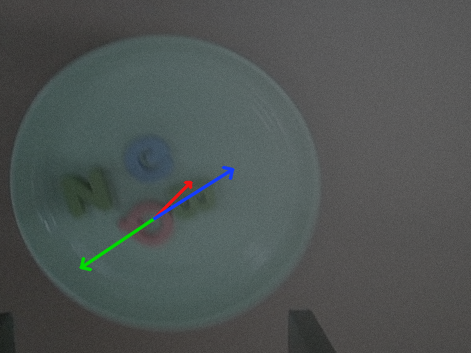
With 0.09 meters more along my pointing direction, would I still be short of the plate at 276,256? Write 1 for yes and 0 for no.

1

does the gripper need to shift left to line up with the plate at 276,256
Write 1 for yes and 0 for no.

0

